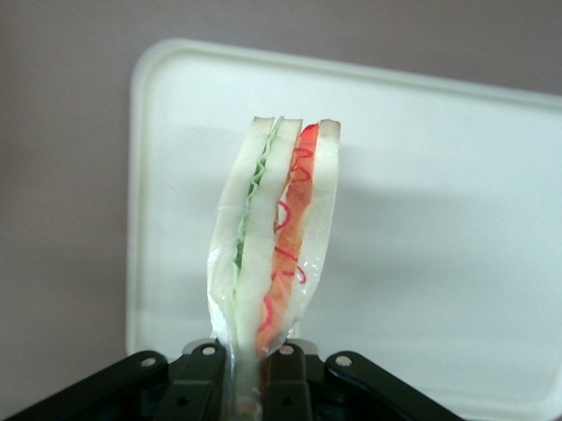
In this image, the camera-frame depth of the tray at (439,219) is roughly 26.0 centimetres.
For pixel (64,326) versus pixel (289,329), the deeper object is pixel (64,326).
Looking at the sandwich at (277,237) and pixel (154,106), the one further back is pixel (154,106).
